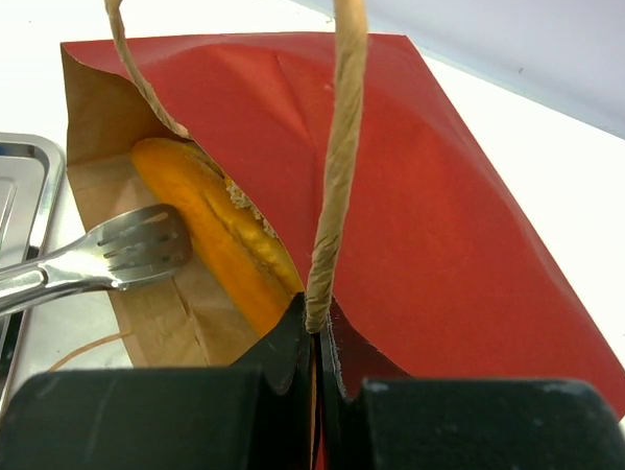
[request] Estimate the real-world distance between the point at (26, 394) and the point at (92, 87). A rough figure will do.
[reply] 0.23 m
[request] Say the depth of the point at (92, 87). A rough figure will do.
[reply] 0.22 m
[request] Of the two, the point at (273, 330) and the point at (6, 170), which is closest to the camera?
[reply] the point at (273, 330)
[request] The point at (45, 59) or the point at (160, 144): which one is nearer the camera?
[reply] the point at (160, 144)
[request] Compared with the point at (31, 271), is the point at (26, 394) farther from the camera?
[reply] no
